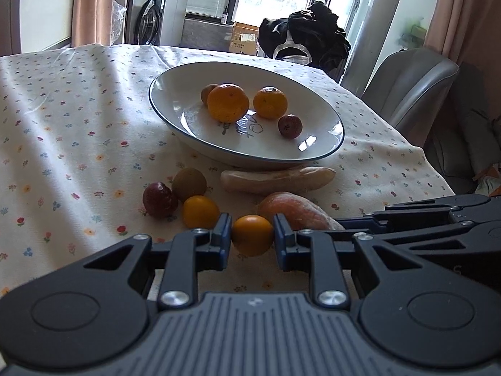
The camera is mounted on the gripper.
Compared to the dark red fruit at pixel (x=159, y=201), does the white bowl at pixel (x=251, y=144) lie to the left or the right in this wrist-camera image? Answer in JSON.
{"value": "right"}
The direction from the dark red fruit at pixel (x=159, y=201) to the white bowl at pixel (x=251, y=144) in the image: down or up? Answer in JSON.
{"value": "up"}
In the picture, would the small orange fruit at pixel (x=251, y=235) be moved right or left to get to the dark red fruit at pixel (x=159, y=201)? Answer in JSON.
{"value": "left"}
